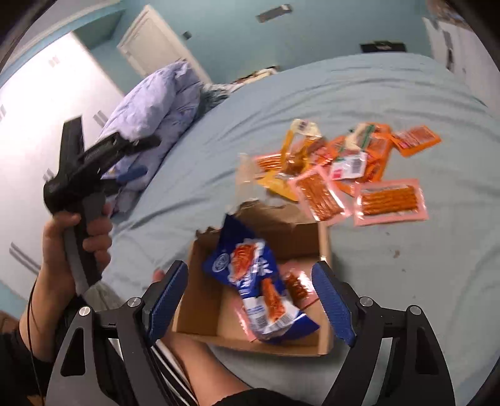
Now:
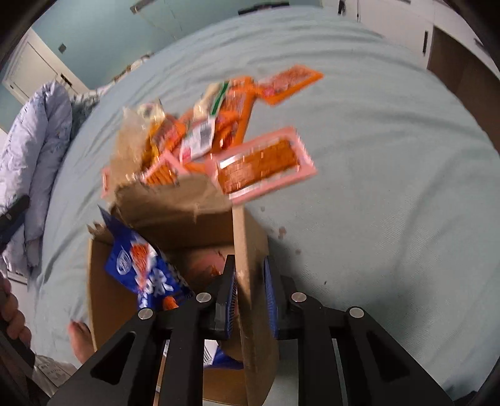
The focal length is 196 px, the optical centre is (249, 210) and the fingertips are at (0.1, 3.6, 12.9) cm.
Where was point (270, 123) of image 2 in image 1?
[402, 171]
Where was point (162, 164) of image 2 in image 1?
[313, 174]
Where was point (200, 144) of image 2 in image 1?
[352, 170]
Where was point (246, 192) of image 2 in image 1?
[379, 218]
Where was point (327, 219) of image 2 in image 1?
[428, 253]
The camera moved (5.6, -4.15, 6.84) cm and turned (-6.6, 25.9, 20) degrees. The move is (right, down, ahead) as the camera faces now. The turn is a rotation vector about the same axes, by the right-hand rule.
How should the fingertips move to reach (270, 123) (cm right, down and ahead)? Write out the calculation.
Same point in image 1: (402, 171)
Lens distortion: too large to triangulate
Depth ≈ 24.3 cm
Right of the camera ≈ 2.8 cm
Down from the camera ≈ -11.7 cm
Offset = (right, down, depth) - fingertips = (2.8, -11.7, 24.3) - (0.1, 3.6, 12.9) = (2.7, -15.3, 11.4) cm
Between the fingers? no
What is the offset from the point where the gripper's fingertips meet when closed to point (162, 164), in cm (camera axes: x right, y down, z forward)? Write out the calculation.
Same point in image 1: (313, 174)
Lens distortion: too large to triangulate
Depth ≈ 27.2 cm
Right of the camera ≈ -13.3 cm
Down from the camera ≈ -7.1 cm
Offset = (right, down, depth) - fingertips = (-13.3, -7.1, 27.2) - (0.1, 3.6, 12.9) = (-13.4, -10.7, 14.3) cm
Between the fingers? no
